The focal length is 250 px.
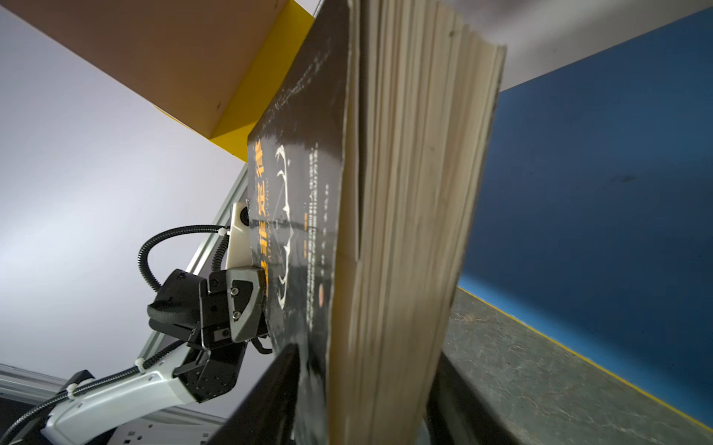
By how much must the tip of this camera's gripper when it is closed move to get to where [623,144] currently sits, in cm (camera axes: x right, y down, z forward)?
(16.2, -9.0, 5.8)

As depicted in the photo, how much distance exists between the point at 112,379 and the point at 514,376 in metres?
0.487

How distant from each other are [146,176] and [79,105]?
0.184 metres

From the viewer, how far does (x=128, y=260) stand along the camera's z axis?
61.1cm

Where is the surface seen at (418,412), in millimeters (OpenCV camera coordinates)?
(17, 54, 73)

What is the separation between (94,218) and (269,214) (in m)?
0.715

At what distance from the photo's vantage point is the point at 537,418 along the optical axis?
0.782 ft

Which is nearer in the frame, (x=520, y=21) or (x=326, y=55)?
(x=326, y=55)

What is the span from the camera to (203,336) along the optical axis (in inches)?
9.49

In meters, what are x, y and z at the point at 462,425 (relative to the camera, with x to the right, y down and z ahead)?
(0.025, 0.048, 0.061)

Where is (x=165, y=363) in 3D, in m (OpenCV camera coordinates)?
(-0.246, 0.177, 0.315)

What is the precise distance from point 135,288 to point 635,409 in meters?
0.884

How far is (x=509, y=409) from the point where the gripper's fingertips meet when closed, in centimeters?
26.9

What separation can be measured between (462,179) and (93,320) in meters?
0.898

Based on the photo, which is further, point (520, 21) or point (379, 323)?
point (520, 21)

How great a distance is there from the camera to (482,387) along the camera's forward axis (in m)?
0.293

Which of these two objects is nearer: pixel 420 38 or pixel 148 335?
pixel 420 38

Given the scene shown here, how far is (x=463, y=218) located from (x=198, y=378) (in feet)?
1.259

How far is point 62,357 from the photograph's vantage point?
59.5 centimetres

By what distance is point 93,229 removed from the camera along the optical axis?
23.03 inches

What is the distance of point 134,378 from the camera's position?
0.312 meters

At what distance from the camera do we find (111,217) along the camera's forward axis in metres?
0.593

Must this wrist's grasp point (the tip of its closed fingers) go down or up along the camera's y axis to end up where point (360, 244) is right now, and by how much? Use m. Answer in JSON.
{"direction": "up", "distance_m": 0.044}

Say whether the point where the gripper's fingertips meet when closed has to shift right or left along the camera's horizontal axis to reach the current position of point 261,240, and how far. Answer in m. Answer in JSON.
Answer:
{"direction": "left", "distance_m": 0.072}

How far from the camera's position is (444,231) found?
0.212 ft

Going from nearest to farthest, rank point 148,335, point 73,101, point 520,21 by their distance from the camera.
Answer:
point 520,21 < point 73,101 < point 148,335

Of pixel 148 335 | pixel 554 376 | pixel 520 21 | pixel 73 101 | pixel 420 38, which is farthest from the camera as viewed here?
pixel 148 335
